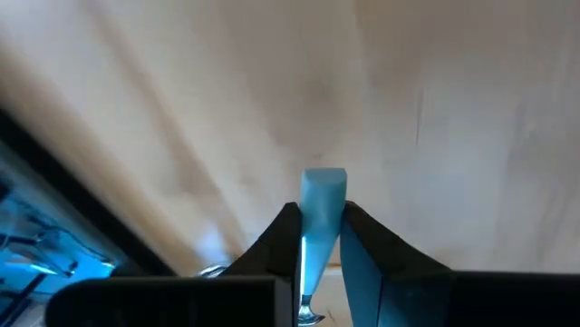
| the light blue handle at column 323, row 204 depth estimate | 9 centimetres |
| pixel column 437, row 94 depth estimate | 8 centimetres |
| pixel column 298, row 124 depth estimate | 10 centimetres |
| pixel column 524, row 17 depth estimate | 6 centimetres |
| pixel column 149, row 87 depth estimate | 10 centimetres |
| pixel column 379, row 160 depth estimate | 10 centimetres |
